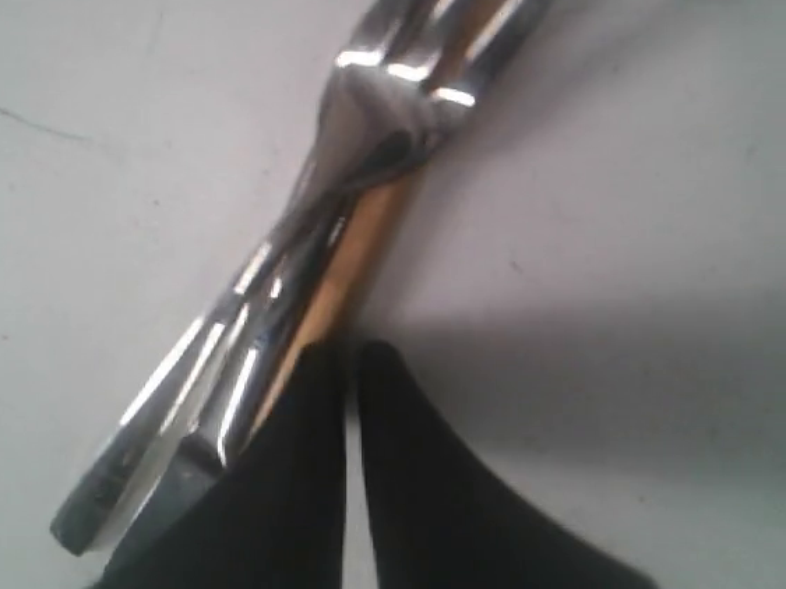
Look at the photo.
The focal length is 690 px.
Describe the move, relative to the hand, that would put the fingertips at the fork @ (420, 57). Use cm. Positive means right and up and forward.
[1, 6, 1]
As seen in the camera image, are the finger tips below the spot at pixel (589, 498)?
no
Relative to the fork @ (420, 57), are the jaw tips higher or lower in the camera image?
lower
